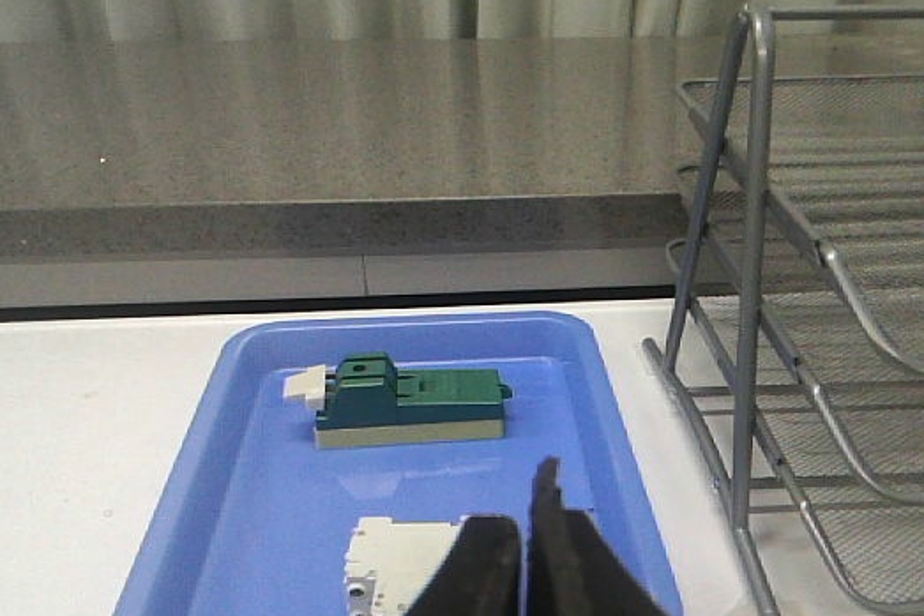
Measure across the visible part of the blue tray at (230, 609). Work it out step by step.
True size: about 26.7 cm
Edge pixels: (145, 535), (627, 441)
Size in the image = sqrt((627 - 145)^2 + (535 - 441)^2) = 491 px
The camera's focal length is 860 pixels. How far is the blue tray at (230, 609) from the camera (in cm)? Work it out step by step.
Distance = focal length * true size / size in the image = 860 * 26.7 / 491 = 46.8 cm
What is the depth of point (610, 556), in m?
0.101
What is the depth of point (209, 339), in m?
0.674
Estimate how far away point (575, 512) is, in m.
0.114
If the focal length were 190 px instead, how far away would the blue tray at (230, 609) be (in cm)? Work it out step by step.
Distance = focal length * true size / size in the image = 190 * 26.7 / 491 = 10.3 cm
